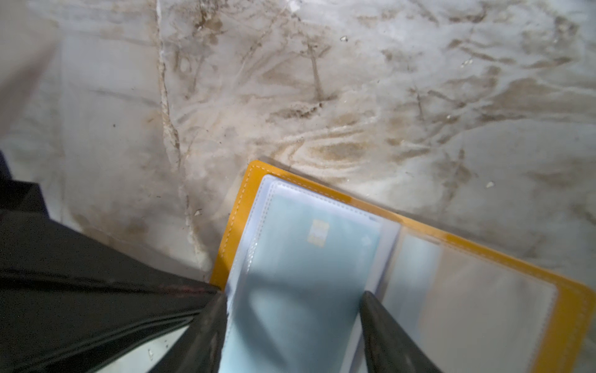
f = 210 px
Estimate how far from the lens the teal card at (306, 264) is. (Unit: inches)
Its depth is about 4.0 in.
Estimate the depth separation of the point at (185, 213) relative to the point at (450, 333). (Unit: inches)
Just about 1.3 in.
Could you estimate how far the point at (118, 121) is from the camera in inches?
Maybe 5.4 in.
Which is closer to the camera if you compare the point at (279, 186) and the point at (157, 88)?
That would be the point at (279, 186).
